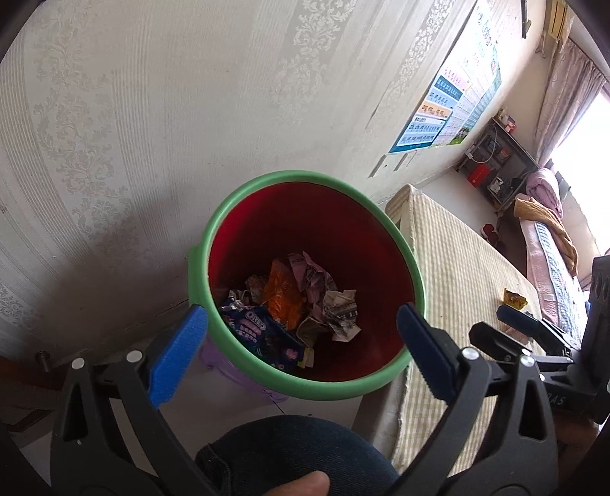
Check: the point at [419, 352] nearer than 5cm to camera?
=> No
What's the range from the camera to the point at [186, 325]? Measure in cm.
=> The point at [186, 325] has a depth from the camera of 8.5cm.
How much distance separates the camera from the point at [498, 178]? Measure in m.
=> Relative to the camera, the point at [498, 178] sits at a depth of 1.780m.
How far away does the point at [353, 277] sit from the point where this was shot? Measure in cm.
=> Looking through the camera, the point at [353, 277] is about 35.8cm away.
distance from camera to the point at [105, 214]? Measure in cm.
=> The estimated depth of the point at [105, 214] from the camera is 20.6cm.
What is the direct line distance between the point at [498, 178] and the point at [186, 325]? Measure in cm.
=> The real-world distance between the point at [498, 178] and the point at [186, 325] is approximately 278.4cm.
